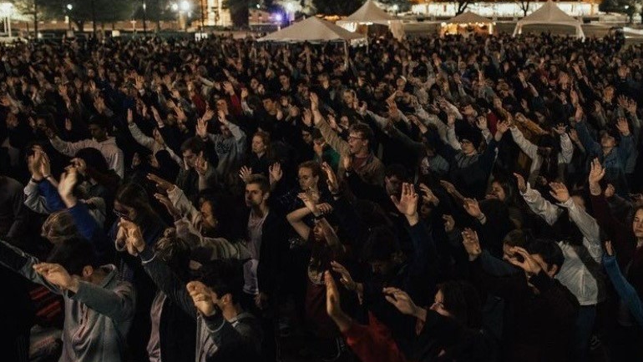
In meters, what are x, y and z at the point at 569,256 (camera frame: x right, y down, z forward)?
(1.46, 0.45, 4.07)

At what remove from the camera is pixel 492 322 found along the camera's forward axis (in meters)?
3.70

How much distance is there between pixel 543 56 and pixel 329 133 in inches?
530

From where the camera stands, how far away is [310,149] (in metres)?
8.34

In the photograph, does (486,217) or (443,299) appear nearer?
(443,299)

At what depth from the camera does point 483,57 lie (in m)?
18.2

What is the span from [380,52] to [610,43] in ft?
30.1

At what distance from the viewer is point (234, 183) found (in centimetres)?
633

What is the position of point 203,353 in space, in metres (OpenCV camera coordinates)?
(-0.55, 0.81, 3.33)

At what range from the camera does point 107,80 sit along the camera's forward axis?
13849 millimetres

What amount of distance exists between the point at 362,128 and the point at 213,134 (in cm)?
262

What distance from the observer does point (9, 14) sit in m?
58.3

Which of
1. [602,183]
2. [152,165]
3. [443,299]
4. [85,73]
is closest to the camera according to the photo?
[443,299]

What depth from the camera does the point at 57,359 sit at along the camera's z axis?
5.76 metres

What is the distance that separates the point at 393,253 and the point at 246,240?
140cm

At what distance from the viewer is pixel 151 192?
6.67m

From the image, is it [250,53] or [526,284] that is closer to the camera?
[526,284]

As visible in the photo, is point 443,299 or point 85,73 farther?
point 85,73

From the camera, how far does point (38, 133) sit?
8793 mm

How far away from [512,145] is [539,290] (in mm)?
5188

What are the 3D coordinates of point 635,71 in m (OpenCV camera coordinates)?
(6.68, -2.34, 14.61)

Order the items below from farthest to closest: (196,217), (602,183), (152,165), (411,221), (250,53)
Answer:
1. (250,53)
2. (152,165)
3. (602,183)
4. (196,217)
5. (411,221)

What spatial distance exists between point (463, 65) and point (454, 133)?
8.41 m
